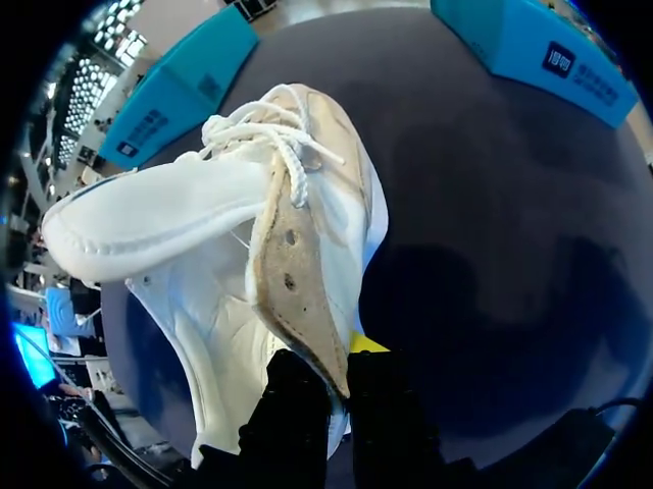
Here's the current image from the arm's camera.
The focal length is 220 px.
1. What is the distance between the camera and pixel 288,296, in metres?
0.063 metres
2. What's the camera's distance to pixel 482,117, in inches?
6.0 inches
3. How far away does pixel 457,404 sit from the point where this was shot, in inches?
4.8 inches
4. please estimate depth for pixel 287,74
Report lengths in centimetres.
22.8 centimetres
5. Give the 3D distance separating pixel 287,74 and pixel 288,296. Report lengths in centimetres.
32.3 centimetres
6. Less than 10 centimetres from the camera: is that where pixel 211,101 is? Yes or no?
No
